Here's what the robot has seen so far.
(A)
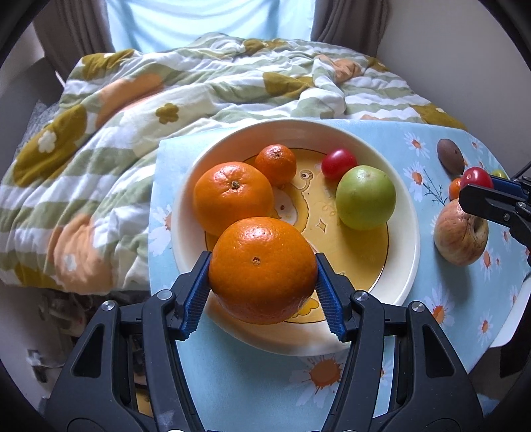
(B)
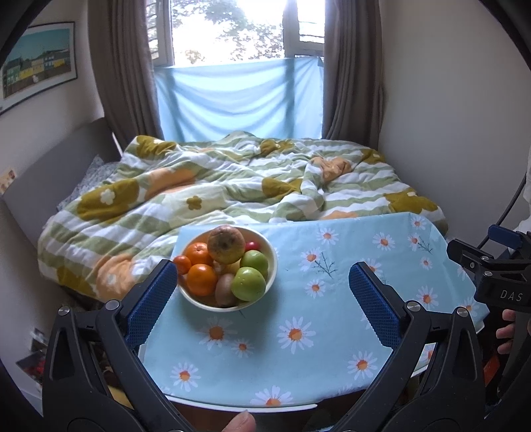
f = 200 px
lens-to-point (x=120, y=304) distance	63 mm.
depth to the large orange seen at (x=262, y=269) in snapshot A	85 mm.
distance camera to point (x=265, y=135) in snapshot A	192 mm.
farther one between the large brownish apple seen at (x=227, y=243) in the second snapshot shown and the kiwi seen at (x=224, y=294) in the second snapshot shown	The large brownish apple.
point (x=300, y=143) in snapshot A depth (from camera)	204 mm.
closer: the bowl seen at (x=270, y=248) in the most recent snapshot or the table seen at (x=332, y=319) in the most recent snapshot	The table.
